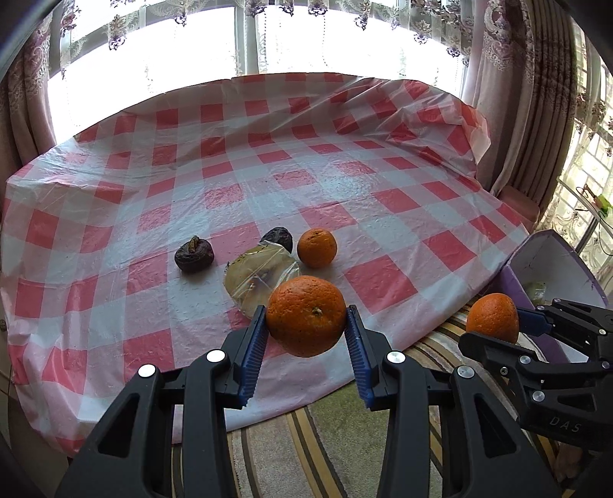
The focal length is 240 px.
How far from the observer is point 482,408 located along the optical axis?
0.046 metres

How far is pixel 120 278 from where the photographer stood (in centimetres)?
21.2

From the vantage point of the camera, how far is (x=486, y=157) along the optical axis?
0.827m

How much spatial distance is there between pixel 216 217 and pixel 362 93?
1.626ft

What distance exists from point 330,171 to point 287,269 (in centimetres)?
24.8

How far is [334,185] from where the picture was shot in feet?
1.117

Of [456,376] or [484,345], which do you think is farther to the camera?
[484,345]

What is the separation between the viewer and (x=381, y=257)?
238 millimetres

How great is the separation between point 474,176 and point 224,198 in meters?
0.464

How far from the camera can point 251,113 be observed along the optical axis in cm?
48.7

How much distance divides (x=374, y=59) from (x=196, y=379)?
929 mm

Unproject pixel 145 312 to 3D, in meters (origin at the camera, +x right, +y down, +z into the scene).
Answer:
(-0.159, 0.056, 0.185)

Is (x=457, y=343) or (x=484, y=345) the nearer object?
(x=484, y=345)

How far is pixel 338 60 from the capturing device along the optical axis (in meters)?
0.558

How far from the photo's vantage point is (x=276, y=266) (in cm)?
18.8

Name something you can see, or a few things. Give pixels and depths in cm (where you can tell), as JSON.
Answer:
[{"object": "film-wrapped yellowish fruit", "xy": [261, 278]}, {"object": "stem dimple", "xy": [317, 312], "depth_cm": 10.2}, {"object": "red-and-white checked plastic tablecloth", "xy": [383, 276], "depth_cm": 22.0}]

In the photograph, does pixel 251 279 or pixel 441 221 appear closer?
pixel 251 279

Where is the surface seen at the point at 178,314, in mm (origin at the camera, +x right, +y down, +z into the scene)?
(-118, 55, 187)
